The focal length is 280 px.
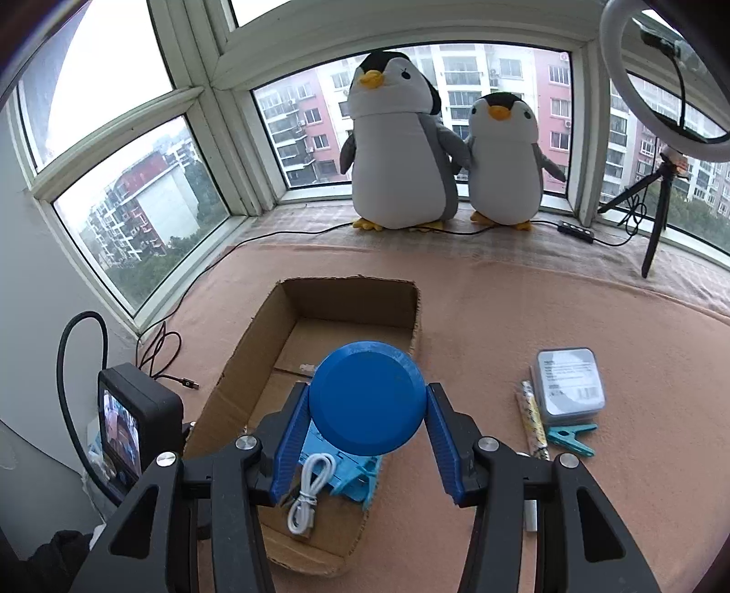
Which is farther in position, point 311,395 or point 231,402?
point 231,402

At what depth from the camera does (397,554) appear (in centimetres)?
16.4

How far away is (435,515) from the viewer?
0.181 meters

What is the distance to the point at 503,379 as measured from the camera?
9.71 inches

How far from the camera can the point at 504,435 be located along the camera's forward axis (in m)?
0.212

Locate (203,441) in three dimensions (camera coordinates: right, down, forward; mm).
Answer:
(-154, 118, 214)

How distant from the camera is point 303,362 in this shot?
0.307 metres

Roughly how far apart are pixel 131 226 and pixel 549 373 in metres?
0.702

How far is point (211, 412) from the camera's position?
22.9cm

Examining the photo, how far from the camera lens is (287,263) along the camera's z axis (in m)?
0.456

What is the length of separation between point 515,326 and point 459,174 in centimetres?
29.2

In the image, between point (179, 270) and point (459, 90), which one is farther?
point (179, 270)

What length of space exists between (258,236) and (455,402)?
0.514 meters

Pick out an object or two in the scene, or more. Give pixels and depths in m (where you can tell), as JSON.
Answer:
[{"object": "light blue plastic plate", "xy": [351, 475], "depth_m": 0.191}, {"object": "round dark blue disc", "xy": [367, 399], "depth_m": 0.105}, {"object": "ring-light tripod", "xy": [657, 219]}, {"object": "open cardboard box", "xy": [256, 338], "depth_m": 0.287}, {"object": "coiled white cable", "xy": [306, 497]}, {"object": "yellow patterned stick", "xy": [532, 422], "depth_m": 0.196}]

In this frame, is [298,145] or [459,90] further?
[298,145]

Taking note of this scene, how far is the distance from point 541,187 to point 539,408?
328 millimetres

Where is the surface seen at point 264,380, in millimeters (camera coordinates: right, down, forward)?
(-115, 72, 299)

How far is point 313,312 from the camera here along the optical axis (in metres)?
0.341
